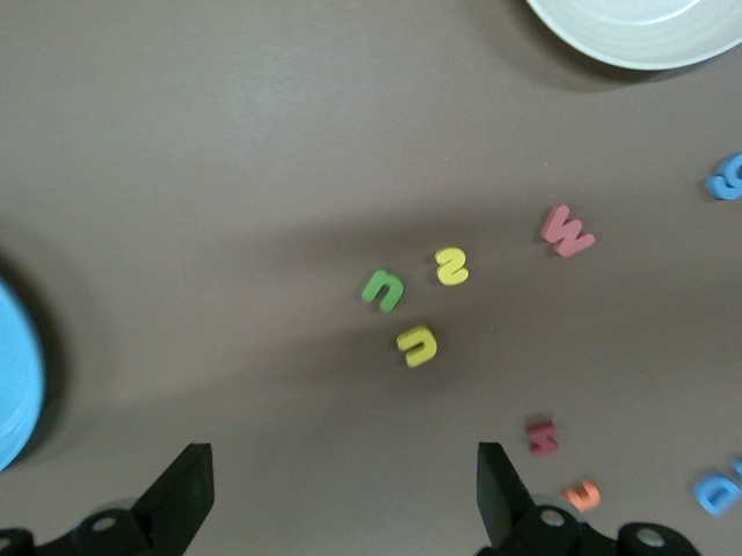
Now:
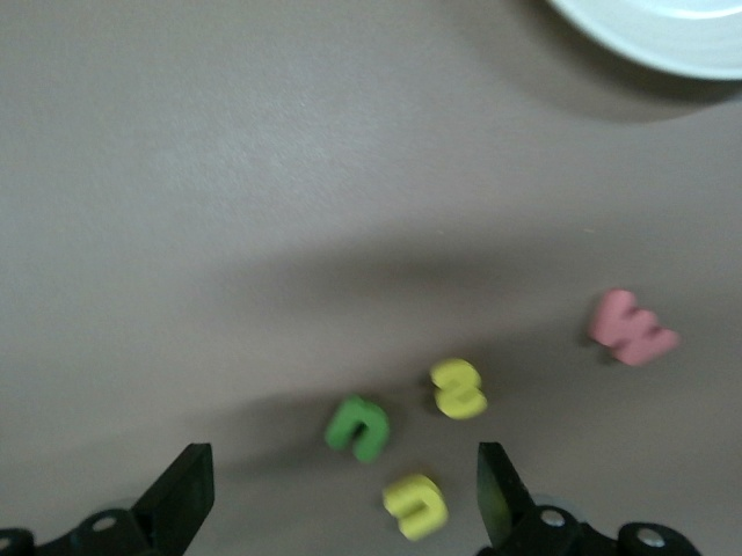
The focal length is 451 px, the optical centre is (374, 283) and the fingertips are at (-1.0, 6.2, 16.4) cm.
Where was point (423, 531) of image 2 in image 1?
[422, 360]
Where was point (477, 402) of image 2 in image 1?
[462, 274]
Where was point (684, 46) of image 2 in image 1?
[616, 43]
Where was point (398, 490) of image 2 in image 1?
[407, 334]
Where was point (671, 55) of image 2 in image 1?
[607, 48]
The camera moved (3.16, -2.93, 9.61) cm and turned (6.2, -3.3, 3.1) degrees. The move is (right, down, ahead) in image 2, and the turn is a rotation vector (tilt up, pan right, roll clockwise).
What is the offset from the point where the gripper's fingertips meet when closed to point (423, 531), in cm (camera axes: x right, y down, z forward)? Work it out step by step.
In image 1: (422, 360)
Lens distortion: small
With the camera's turn undone = (422, 360) rotated by (-6.2, 3.3, -3.1) degrees = (456, 409)
Parallax in y = 409 - 531 = -122 px
Pixels from centre = 409 - 283 = 126 px
Depth = (focal length * move down - pixels from centre * move ahead) / parallax = (451 * (-2.93) - 126 * 9.61) / (-122) = (-1321.43 - 1210.86) / (-122) = -2532.29 / (-122) = 20.8 cm
Right of the camera = (x - centre x) * depth / focal length = (423 - 374) * 20.8 / 451 = 2.3 cm
Down from the camera = (y - centre y) * depth / focal length = (531 - 283) * 20.8 / 451 = 11.4 cm
Offset = (right, down, depth) - fingertips = (2.3, 11.4, 20.8) - (-1.0, 6.2, 16.4) = (3.3, 5.2, 4.4) cm
Between the fingers? no
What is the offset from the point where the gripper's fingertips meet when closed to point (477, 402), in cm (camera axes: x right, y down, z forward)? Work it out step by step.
In image 1: (462, 274)
Lens distortion: small
With the camera's turn undone = (462, 274) rotated by (-6.2, 3.3, -3.1) degrees = (490, 318)
Parallax in y = 318 - 402 = -84 px
Pixels from centre = 318 - 283 = 35 px
Depth = (focal length * move down - pixels from centre * move ahead) / parallax = (451 * (-2.93) - 35 * 9.61) / (-84) = (-1321.43 - 336.35) / (-84) = -1657.78 / (-84) = 19.7 cm
Right of the camera = (x - centre x) * depth / focal length = (477 - 374) * 19.7 / 451 = 4.5 cm
Down from the camera = (y - centre y) * depth / focal length = (402 - 283) * 19.7 / 451 = 5.2 cm
Offset = (right, down, depth) - fingertips = (4.5, 5.2, 19.7) - (-1.0, 6.2, 16.4) = (5.5, -1.0, 3.3) cm
Between the fingers? no
